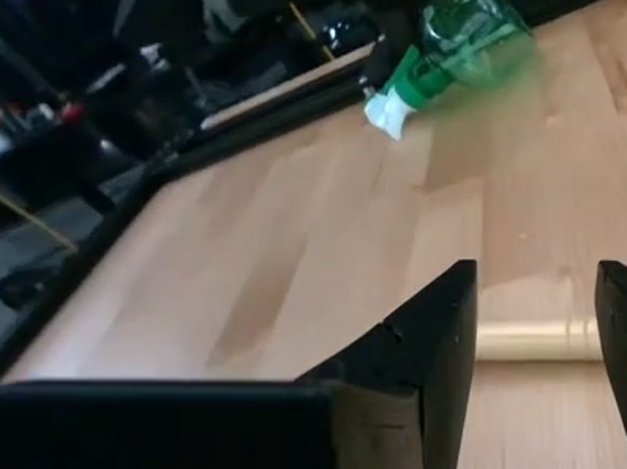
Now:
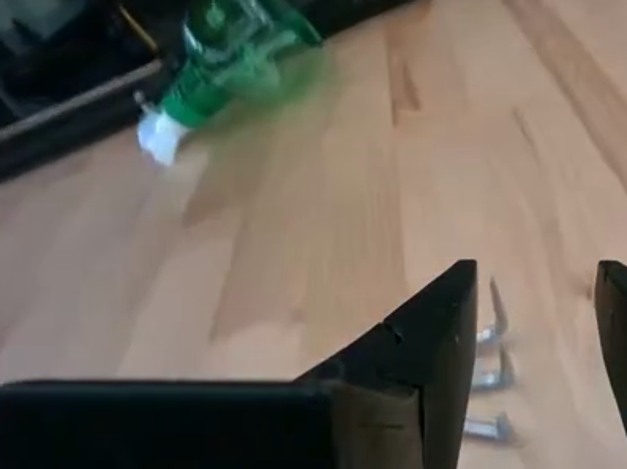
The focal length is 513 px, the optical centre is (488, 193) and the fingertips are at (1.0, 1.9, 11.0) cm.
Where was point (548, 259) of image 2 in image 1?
out of view
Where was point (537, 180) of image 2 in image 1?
out of view
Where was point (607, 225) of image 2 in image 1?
out of view
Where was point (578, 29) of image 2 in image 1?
out of view
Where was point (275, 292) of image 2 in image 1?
[536, 251]
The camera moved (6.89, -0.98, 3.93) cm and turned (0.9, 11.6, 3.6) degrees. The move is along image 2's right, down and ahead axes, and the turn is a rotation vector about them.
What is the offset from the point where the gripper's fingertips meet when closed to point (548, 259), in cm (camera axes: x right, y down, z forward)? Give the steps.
Same point in image 1: out of view, so can't triangulate
Depth by eye ≈ 19.2 cm
Right of the camera = (x - centre x) × depth / focal length = (548 - 488) × 19.2 / 513 = 2.2 cm
Down from the camera = (y - centre y) × depth / focal length = (259 - 193) × 19.2 / 513 = 2.5 cm
Offset = (right, down, depth) - fingertips = (2.2, 2.5, 19.2) - (1.0, 1.9, 11.0) = (1.2, 0.6, 8.2) cm
Between the fingers? no
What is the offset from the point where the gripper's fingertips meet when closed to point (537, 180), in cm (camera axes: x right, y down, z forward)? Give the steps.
Same point in image 1: out of view, so can't triangulate
Depth by eye ≈ 22.6 cm
Right of the camera = (x - centre x) × depth / focal length = (537 - 488) × 22.6 / 513 = 2.2 cm
Down from the camera = (y - centre y) × depth / focal length = (180 - 193) × 22.6 / 513 = -0.6 cm
Offset = (right, down, depth) - fingertips = (2.2, -0.6, 22.6) - (1.0, 1.9, 11.0) = (1.2, -2.5, 11.6) cm
Between the fingers? no
